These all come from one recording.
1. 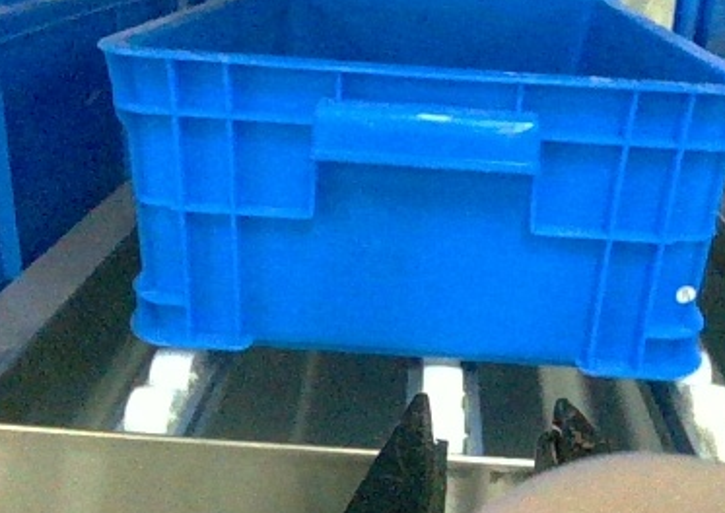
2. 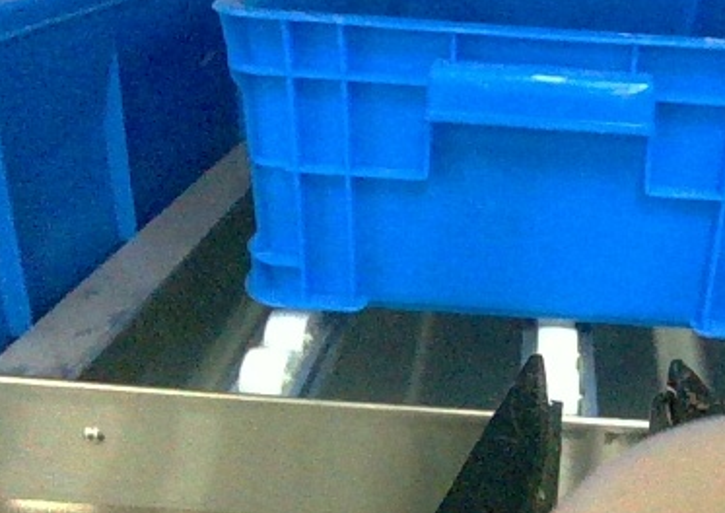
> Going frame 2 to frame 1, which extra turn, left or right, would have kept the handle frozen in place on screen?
left
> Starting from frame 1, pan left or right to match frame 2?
left
